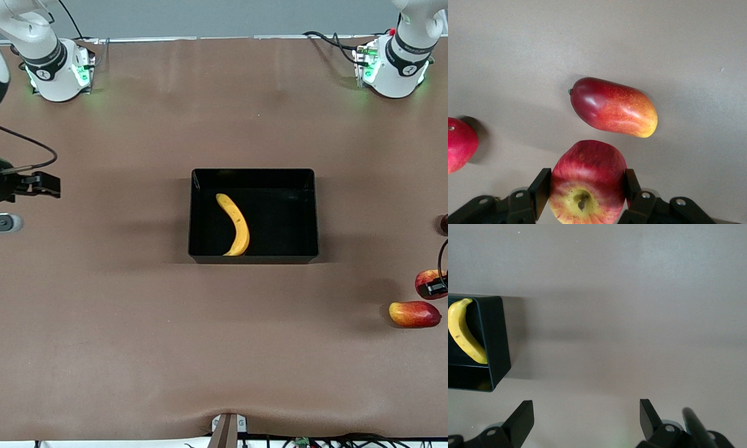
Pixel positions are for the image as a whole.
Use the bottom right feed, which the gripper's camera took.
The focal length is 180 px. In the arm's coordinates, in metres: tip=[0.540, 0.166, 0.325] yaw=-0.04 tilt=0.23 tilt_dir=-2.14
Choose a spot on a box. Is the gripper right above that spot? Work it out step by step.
Box: at (494, 340)
Where the gripper would land: (608, 320)
Error right in the image ≈ -0.282 m
Error up in the image ≈ -0.041 m
Image right, in the arm's axes = (cos(yaw), sin(yaw)) = (cos(-0.04), sin(-0.04)) = (0.999, -0.040)
Image up, in the arm's axes = (-sin(yaw), cos(yaw)) = (0.040, 0.999)
Move = error right × image right + error up × image up = -0.282 × (0.999, -0.040) + (-0.041) × (0.040, 0.999) = (-0.283, -0.030) m
Goal = tip + move = (0.540, 0.166) + (-0.283, -0.030) = (0.257, 0.136) m
Distance to move = √((-0.283)² + (-0.030)²) = 0.285 m
Lined up (within 0.02 m)? 0.285 ≥ 0.02, so no
